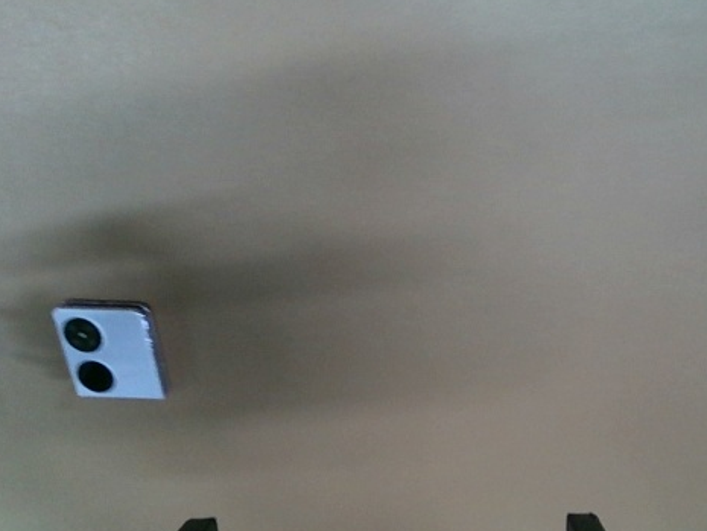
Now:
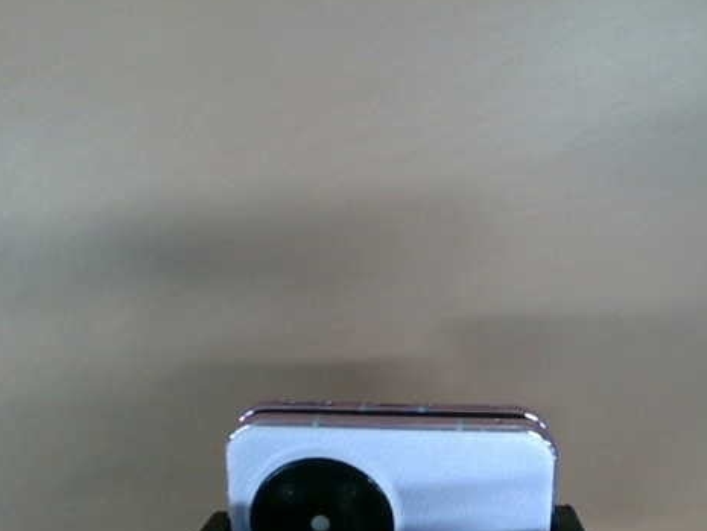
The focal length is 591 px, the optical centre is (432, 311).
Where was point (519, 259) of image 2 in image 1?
[374, 119]
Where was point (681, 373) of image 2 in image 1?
[468, 188]
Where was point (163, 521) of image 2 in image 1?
[192, 259]
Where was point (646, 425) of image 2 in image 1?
[450, 217]
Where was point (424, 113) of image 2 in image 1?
[319, 35]
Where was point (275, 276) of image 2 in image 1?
[244, 124]
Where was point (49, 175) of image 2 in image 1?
[123, 64]
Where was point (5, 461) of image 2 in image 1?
[109, 222]
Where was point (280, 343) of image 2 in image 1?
[249, 161]
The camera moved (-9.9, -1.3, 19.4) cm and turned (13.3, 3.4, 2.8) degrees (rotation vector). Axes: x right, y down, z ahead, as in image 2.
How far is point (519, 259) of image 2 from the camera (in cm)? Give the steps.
Match in image 1: (374, 119)
Lens distortion: small
Without the rotation = (374, 119) rotated by (-13.3, -3.4, -2.8) degrees = (336, 265)
Disparity in x = 336 - 519 = -183 px
Pixels from centre = 336 - 432 = -96 px
Depth = (focal length * move right - pixels from centre * move ahead) / disparity = (591 * (-9.9) - (-96) * 19.4) / (-183) = (-5850.9 - (-1862.4)) / (-183) = -3988.5 / (-183) = 21.8 cm
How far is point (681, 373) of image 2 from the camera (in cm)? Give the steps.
Match in image 1: (468, 188)
Lens distortion: small
Without the rotation = (468, 188) rotated by (-13.3, -3.4, -2.8) degrees = (430, 326)
Disparity in x = 430 - 681 = -251 px
Pixels from centre = 430 - 432 = -2 px
Depth = (focal length * move right - pixels from centre * move ahead) / disparity = (591 * (-9.9) - (-2) * 19.4) / (-251) = (-5850.9 - (-38.8)) / (-251) = -5812.1 / (-251) = 23.2 cm
